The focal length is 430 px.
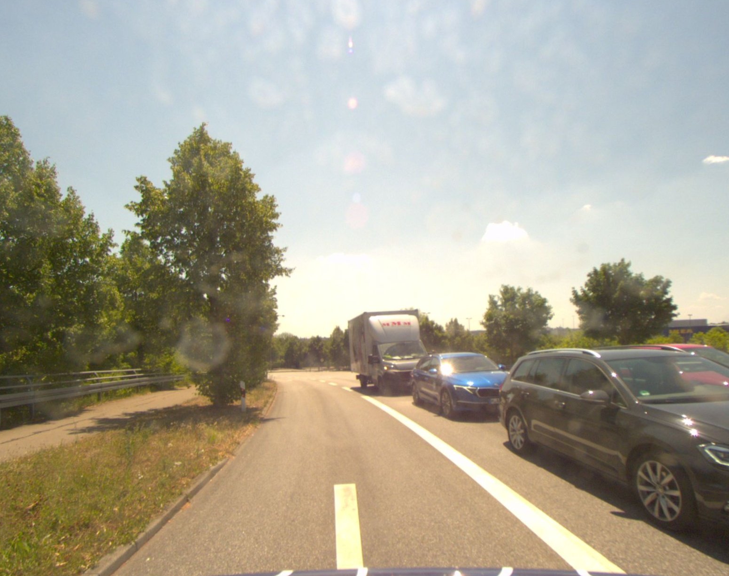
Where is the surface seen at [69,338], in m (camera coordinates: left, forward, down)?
(7.90, 11.38, 1.37)

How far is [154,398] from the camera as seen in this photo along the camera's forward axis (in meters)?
17.6

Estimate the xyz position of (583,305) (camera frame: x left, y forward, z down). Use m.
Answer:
(-17.71, 34.71, 1.55)

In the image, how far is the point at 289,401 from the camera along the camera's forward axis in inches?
641

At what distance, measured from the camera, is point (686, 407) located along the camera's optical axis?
14.5 ft

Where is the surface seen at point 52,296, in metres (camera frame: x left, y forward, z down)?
(8.28, 11.43, 0.26)

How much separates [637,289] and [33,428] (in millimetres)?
36899

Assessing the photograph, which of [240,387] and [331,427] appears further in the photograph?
[240,387]

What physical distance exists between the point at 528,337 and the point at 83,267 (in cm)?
3804

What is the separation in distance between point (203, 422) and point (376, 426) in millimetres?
4531

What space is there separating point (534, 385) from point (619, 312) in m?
33.6

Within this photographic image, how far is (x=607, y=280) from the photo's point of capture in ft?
112

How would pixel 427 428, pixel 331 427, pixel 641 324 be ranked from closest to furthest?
1. pixel 427 428
2. pixel 331 427
3. pixel 641 324

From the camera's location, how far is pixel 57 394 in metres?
11.9

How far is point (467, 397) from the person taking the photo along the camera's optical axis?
886cm

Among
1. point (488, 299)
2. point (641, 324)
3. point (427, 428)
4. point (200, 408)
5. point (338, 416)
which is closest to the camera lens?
point (427, 428)

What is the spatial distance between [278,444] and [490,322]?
39.6 meters

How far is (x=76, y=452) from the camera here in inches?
256

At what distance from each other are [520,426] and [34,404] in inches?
472

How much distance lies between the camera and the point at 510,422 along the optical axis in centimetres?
603

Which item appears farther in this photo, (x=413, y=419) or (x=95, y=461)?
(x=413, y=419)

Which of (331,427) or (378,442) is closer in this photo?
(378,442)

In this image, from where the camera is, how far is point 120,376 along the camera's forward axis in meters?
17.4
